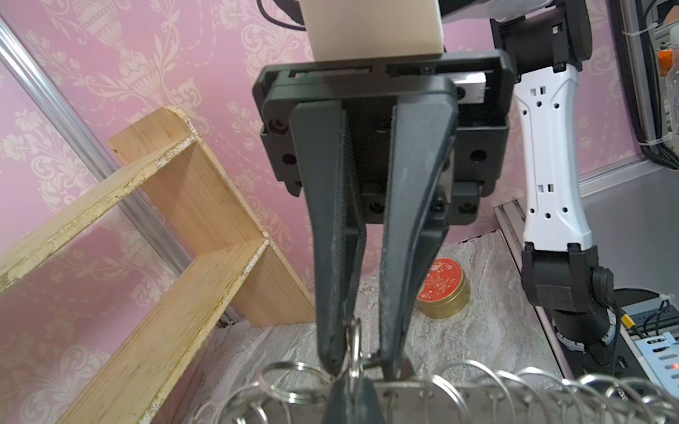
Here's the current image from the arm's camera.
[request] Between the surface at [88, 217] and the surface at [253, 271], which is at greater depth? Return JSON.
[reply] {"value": "surface at [253, 271]"}
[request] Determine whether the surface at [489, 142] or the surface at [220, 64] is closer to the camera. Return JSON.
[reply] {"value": "surface at [489, 142]"}
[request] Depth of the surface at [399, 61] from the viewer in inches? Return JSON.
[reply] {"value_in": 5.4}
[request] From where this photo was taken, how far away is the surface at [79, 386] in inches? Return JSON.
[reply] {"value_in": 26.7}
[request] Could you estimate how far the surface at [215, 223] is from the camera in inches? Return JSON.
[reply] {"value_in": 28.0}
